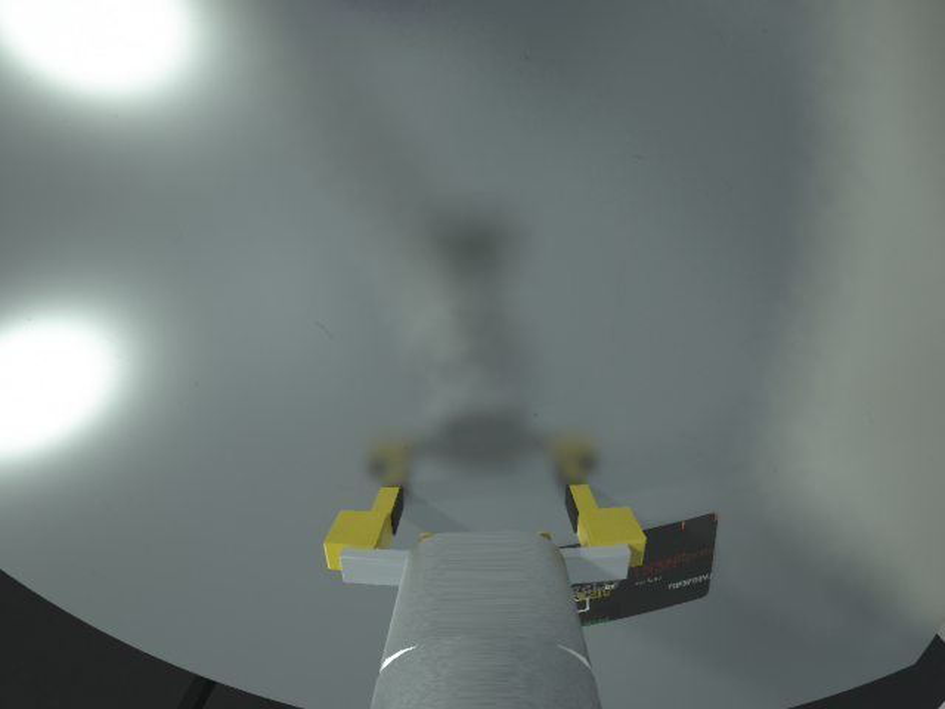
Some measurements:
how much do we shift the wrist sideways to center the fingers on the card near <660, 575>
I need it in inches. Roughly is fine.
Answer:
right: 3 in
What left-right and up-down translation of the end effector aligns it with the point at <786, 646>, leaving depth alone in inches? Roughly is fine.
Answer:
right: 8 in; down: 5 in
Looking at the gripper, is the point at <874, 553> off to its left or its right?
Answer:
right
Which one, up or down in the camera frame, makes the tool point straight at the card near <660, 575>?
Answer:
down
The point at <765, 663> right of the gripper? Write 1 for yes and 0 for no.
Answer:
1
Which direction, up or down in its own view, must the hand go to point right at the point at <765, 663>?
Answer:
down
